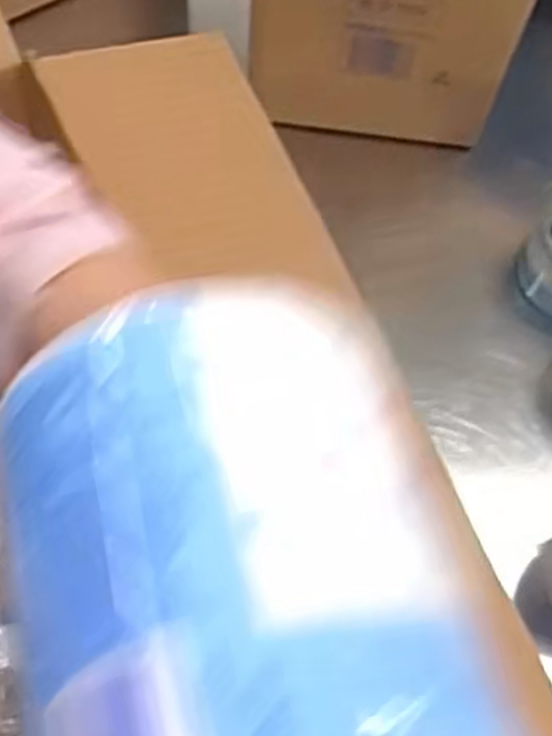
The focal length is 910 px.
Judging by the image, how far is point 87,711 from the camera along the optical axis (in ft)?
0.49

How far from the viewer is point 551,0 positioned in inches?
37.15

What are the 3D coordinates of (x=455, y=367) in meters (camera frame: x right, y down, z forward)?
(0.149, 0.005, 0.794)

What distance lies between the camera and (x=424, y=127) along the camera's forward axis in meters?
0.83

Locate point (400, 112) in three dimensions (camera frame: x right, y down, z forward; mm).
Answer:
(101, -204, 820)

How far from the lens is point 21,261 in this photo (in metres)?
0.27

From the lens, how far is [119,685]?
14.9cm

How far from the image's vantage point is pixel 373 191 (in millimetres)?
874

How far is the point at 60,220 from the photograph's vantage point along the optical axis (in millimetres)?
272

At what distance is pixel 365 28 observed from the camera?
0.75 meters

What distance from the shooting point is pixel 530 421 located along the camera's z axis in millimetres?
779
